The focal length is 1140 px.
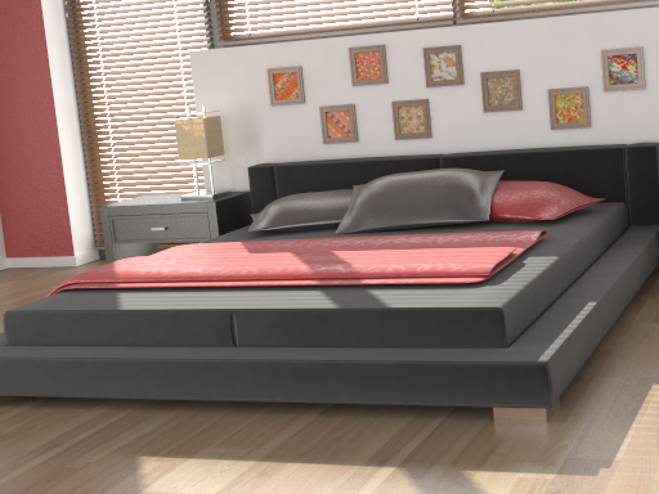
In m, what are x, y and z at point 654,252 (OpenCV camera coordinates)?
(1.42, 0.03, 4.89)

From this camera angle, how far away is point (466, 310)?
135 inches

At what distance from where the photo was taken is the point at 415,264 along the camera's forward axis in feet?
13.0

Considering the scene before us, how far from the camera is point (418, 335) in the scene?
3514 millimetres

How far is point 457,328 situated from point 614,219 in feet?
5.84

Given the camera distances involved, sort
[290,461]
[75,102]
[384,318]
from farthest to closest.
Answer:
[75,102]
[384,318]
[290,461]

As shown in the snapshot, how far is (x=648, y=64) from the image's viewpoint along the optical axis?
208 inches

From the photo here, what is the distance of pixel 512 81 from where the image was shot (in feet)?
18.3

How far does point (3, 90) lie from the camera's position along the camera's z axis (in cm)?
699

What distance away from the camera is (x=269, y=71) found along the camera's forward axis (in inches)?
241

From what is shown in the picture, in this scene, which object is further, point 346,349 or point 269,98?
point 269,98

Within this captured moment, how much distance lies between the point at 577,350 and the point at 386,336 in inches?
23.4

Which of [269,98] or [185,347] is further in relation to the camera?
[269,98]

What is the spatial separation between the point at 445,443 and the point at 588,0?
10.4ft

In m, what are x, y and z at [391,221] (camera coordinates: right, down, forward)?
(0.28, -0.11, 5.05)

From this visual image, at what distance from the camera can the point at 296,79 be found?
6.07m

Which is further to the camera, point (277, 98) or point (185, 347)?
point (277, 98)

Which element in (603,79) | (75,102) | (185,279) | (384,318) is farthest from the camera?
(75,102)

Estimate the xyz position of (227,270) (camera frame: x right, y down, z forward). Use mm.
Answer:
(-369, 85, 4229)

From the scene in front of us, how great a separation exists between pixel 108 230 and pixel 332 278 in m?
2.50

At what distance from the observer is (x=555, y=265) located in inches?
157

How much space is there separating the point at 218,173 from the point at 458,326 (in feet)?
10.3

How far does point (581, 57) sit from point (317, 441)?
2836 millimetres
